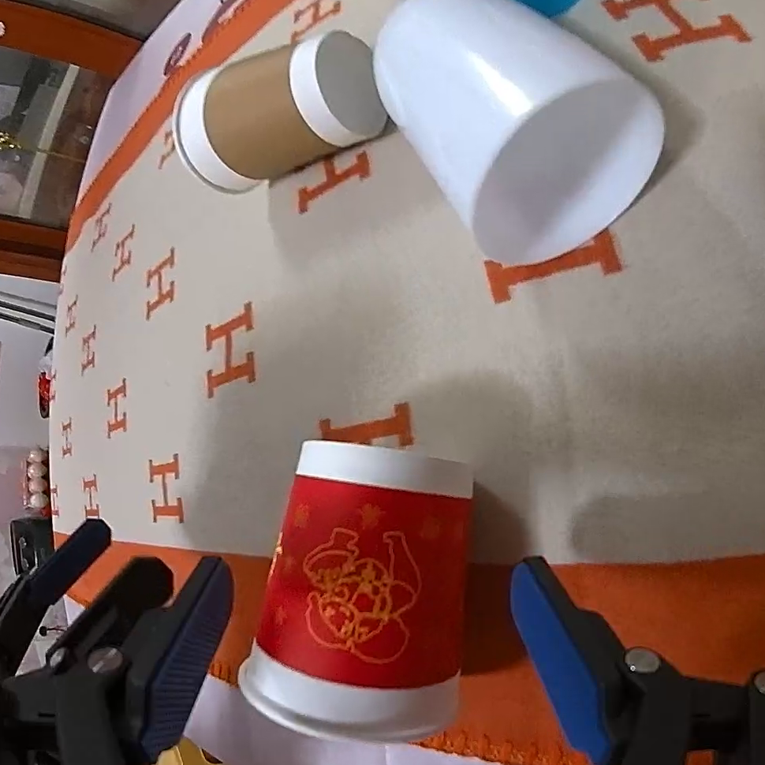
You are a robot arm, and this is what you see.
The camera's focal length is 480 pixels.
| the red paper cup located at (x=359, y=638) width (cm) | 5.5 |
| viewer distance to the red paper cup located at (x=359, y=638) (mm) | 113 |
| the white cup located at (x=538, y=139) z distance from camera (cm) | 9.1 |
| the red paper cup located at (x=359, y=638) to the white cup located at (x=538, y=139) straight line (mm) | 127 |
